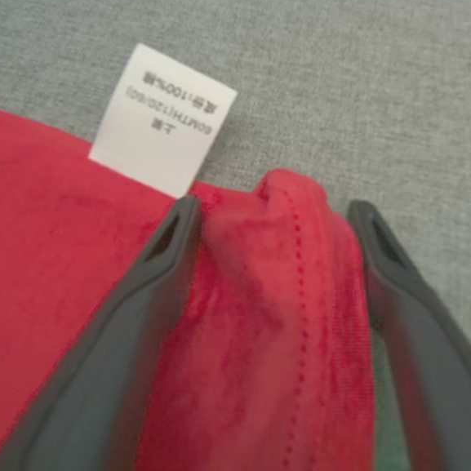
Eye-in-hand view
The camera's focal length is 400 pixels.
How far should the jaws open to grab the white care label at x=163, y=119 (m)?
About 0.027 m across.

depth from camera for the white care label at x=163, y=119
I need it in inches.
The white care label at x=163, y=119 sits about 3.8 in away.

